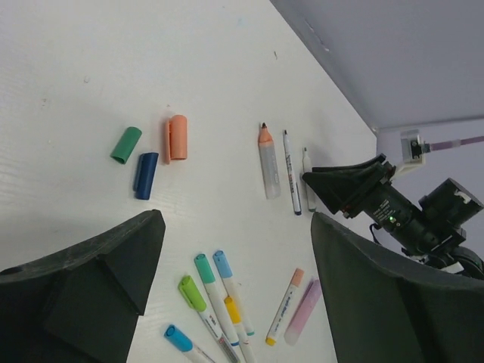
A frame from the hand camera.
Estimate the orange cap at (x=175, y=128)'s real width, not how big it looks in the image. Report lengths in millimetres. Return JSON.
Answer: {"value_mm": 20}
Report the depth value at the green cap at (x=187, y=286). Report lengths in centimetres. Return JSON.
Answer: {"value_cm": 28}
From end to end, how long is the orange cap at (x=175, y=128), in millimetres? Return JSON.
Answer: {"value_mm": 40}
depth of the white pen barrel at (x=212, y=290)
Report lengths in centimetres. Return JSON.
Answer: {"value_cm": 31}
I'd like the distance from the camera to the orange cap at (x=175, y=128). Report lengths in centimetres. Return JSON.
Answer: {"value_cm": 26}
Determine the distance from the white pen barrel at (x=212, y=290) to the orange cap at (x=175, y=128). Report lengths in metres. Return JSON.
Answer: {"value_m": 0.17}
